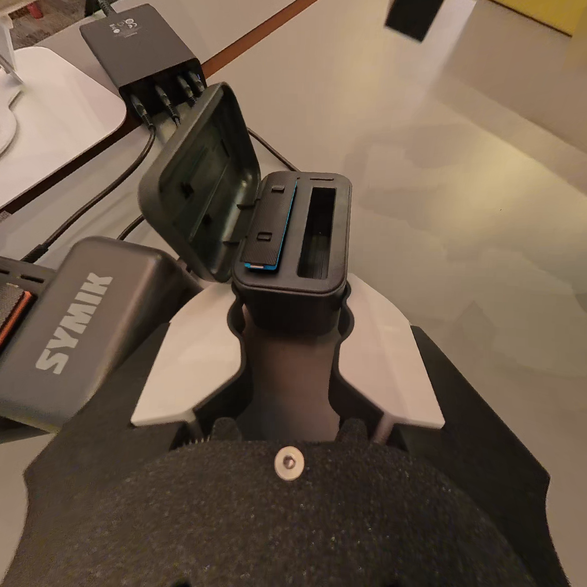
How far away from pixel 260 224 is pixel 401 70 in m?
0.252

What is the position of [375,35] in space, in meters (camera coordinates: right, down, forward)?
(0.084, -0.264, 0.252)

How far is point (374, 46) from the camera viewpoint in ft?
0.805

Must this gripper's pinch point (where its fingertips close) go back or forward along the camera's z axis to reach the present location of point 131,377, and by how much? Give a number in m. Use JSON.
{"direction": "back", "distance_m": 0.074}

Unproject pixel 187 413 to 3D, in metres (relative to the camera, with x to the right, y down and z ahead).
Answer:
(-0.026, 0.030, 0.061)

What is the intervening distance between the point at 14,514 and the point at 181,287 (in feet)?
0.461

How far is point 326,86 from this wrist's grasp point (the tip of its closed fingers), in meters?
0.202

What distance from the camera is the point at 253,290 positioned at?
0.097 meters

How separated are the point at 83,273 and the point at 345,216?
0.367ft

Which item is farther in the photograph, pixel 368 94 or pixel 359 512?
pixel 368 94

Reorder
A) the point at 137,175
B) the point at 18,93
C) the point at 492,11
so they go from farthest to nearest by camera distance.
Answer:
the point at 492,11 → the point at 18,93 → the point at 137,175

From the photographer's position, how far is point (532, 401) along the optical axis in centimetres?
13.7

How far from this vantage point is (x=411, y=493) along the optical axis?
4.5 centimetres

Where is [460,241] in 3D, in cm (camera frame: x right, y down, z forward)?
(11.6, -3.6, 17.1)

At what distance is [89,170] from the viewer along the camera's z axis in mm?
196

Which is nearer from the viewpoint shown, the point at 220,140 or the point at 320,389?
the point at 220,140

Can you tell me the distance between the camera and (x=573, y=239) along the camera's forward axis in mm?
170

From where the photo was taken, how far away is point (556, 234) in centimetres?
17.2

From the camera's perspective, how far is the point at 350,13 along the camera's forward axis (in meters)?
0.266

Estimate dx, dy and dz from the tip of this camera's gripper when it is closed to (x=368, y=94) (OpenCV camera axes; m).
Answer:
(0.069, -0.171, 0.079)

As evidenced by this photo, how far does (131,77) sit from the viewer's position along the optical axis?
19.2 cm

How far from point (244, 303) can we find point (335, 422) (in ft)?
0.274

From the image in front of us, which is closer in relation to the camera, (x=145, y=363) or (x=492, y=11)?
(x=145, y=363)

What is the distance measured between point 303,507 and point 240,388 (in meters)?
0.034

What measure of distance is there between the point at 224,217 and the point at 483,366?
0.164 metres

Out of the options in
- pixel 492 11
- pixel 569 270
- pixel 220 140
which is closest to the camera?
pixel 220 140

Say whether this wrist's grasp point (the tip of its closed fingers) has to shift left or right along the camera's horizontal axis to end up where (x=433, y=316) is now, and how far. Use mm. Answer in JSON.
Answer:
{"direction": "right", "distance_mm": 89}
